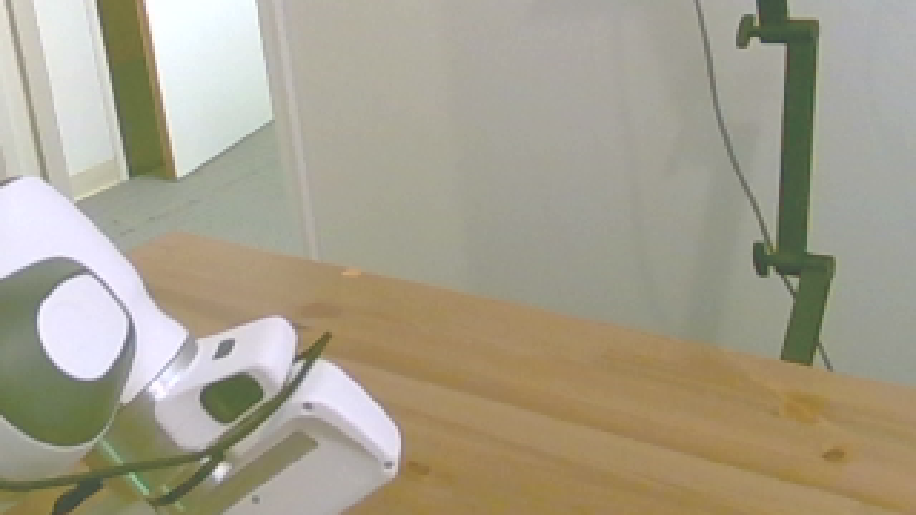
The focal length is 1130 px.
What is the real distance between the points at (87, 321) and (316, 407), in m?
0.134
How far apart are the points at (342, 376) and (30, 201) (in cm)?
19.2
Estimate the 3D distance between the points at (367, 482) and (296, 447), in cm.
4.2
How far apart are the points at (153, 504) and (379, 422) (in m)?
0.132
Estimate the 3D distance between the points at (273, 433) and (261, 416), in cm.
1.7
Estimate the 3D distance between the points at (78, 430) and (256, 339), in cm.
13.3
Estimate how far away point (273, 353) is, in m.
0.590
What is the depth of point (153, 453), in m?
0.582
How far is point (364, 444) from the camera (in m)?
0.593
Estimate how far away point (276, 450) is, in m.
0.605
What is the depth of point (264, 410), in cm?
58.9
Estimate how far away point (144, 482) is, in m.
0.585
